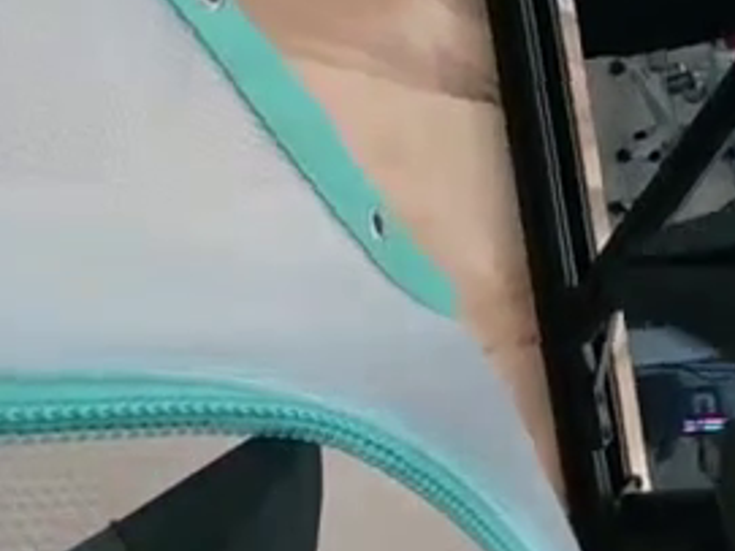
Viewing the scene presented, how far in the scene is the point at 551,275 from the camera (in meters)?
0.470

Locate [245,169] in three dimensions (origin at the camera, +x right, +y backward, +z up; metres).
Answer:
(-0.035, -0.268, 0.031)

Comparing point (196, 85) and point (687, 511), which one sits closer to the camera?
point (196, 85)

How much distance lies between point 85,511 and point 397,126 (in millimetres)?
210

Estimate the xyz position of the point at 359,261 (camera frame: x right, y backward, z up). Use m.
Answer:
(-0.002, -0.317, 0.005)

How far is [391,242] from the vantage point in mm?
342

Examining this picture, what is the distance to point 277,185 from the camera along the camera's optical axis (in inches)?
11.09

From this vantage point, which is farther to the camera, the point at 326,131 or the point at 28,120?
the point at 326,131

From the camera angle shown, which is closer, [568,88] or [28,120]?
[28,120]

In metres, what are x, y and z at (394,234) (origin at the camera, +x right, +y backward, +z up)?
(0.011, -0.345, 0.016)

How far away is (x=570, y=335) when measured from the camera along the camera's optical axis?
1.544ft

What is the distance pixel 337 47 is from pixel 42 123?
0.469ft

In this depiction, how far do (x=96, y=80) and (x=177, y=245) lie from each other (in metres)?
0.045

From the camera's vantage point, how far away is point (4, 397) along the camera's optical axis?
187mm

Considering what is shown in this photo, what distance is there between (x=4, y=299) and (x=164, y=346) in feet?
0.153

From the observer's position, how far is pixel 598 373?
475 millimetres

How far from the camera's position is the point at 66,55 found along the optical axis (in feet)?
0.706

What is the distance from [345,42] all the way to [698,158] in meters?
0.204

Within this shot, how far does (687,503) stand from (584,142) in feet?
0.774

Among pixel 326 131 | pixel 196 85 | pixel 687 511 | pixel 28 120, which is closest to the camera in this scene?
pixel 28 120

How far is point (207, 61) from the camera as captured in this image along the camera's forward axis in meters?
0.260

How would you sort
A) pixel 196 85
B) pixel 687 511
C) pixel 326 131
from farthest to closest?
pixel 687 511, pixel 326 131, pixel 196 85

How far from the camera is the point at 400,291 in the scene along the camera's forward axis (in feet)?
1.119
